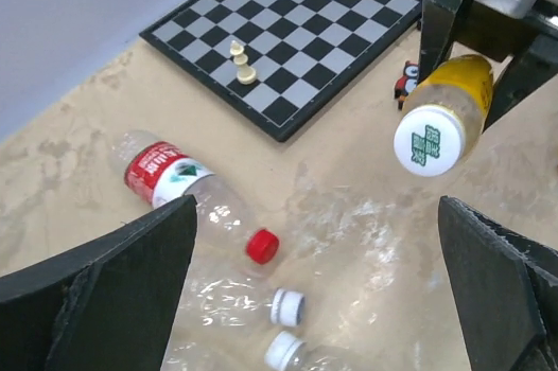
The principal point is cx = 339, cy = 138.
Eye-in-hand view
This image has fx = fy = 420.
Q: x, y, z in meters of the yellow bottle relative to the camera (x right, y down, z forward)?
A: (0.048, -0.013, 0.184)
